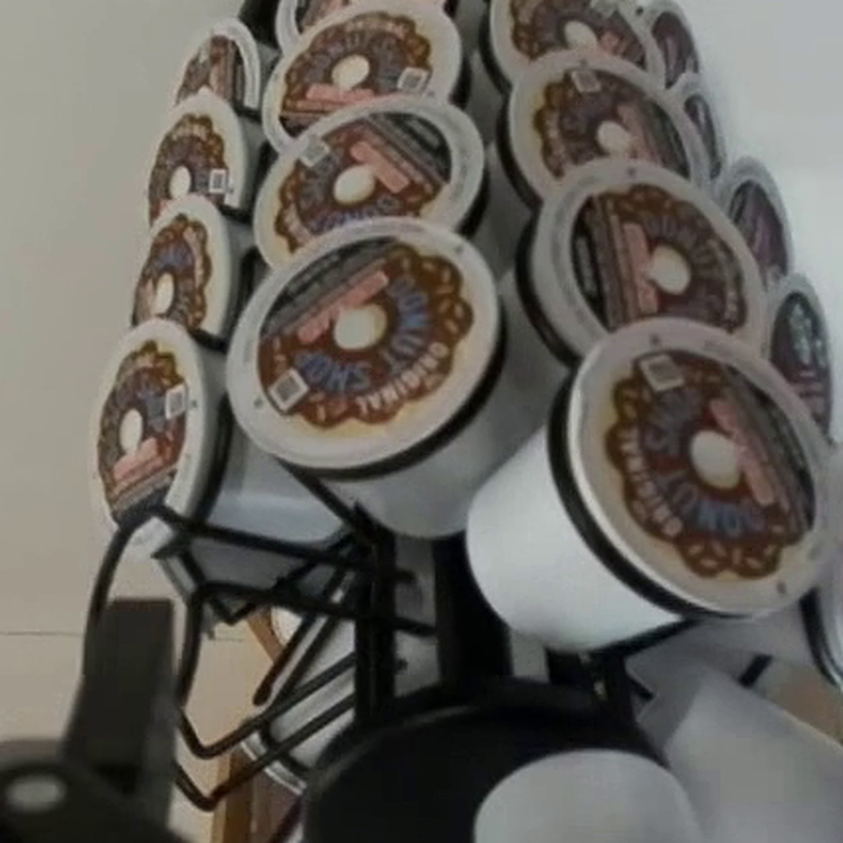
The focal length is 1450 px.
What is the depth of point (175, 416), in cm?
28.8
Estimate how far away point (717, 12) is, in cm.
49.9
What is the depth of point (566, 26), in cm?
36.0
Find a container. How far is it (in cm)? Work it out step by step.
Position in the image: (378, 388)
Endpoints: (319, 478), (468, 242)
Size in the image = √((468 − 319)² + (478 − 242)²) = 279 px
Physical size ≈ 4.9 cm
Distance = focal length × physical size ÷ size in the image = 1450 × 4.9 ÷ 279 = 25.5 cm
